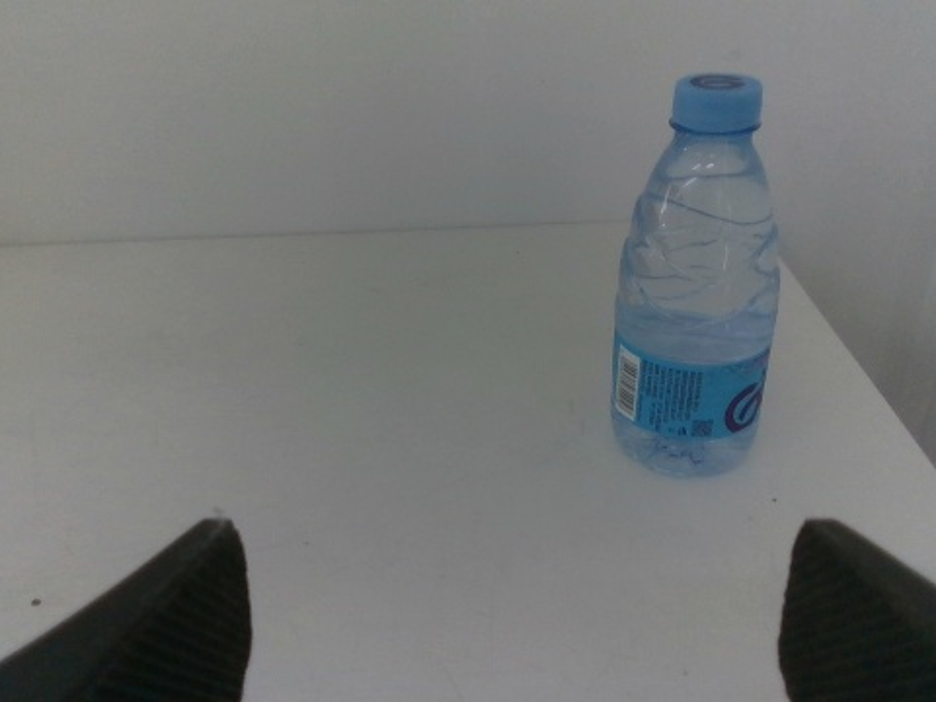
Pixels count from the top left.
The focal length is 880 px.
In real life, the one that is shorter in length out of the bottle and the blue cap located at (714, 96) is the blue cap.
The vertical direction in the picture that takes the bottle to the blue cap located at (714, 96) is up.
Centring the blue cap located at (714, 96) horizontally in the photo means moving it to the left.
